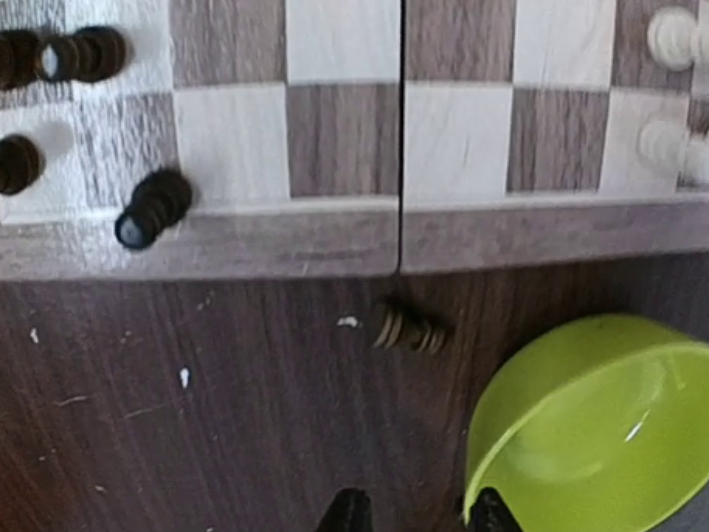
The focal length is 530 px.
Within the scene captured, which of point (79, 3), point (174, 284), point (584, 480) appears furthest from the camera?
point (584, 480)

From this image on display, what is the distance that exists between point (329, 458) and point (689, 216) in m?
0.171

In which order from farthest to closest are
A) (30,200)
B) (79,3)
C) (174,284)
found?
(174,284)
(30,200)
(79,3)

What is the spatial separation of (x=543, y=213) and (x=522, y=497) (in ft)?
0.405

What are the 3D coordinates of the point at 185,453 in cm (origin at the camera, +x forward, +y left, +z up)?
(21.4, 7.5, -8.2)

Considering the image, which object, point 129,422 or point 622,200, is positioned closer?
point 622,200

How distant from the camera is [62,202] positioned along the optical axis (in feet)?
0.444

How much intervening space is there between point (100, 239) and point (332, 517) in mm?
103

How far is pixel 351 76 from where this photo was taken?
0.408ft

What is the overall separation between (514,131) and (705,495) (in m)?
0.297

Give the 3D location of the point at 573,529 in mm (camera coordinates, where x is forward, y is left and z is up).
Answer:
(191, -89, -114)

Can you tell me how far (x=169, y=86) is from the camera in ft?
0.403

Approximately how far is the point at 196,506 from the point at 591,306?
0.663ft

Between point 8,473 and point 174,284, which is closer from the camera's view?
point 174,284

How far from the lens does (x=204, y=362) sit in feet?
0.631

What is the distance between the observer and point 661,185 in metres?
0.142

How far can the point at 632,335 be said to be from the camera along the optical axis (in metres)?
0.150

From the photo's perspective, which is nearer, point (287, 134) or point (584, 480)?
point (287, 134)

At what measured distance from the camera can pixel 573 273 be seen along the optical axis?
183mm

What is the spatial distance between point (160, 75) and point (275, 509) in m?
0.199

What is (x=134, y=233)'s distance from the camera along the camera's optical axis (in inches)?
4.42

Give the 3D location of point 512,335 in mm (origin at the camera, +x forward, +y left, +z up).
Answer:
(194, -60, -27)

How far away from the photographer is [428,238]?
0.145 metres
